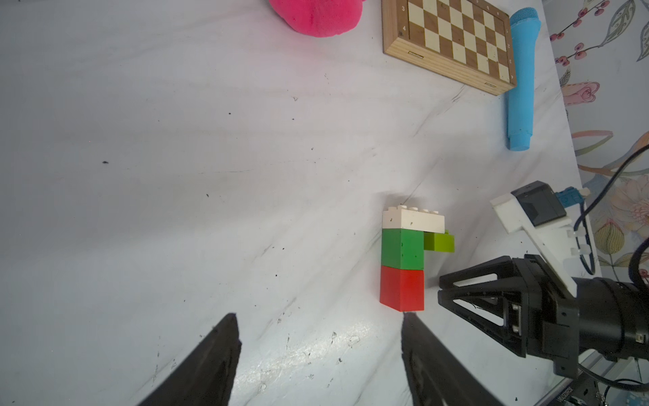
closer to TCP (the lime brick at [440, 243]/the red lego brick at [402, 282]): red lego brick
required lateral move for the dark green brick at [402, 243]: right
the dark green brick at [402, 243] depth along approach from the gripper tips (meters): 0.12
